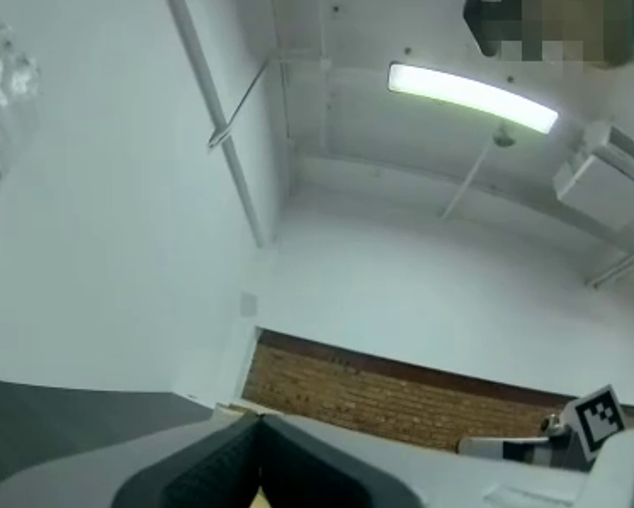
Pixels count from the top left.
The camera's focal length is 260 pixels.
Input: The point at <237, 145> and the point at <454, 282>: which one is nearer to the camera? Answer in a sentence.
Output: Of the point at <237, 145> and the point at <454, 282>, nearest the camera position is the point at <237, 145>.
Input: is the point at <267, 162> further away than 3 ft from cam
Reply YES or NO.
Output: YES
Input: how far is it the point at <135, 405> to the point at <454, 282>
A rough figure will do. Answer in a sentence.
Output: The segment joining the point at <135, 405> and the point at <454, 282> has a length of 8 ft.
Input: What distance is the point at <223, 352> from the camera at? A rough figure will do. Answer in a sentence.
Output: In camera coordinates, the point at <223, 352> has a depth of 6 ft.
